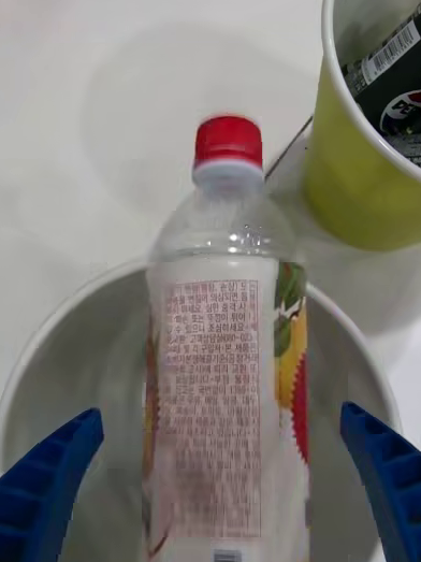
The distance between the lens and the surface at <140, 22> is 0.476 m.
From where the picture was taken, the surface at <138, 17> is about 0.476 m away.
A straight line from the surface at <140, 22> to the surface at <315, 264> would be 0.328 m long.
